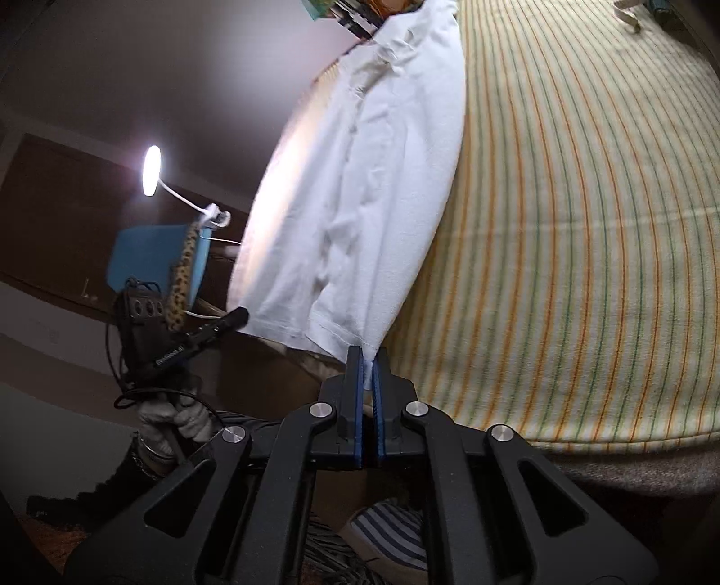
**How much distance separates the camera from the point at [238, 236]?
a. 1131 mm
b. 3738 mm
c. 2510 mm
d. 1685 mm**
d

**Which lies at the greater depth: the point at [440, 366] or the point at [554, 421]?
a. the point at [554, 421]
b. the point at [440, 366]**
b

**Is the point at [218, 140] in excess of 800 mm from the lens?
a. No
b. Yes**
b

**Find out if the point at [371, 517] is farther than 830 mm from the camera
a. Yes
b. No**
b

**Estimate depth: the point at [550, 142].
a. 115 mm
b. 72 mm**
a

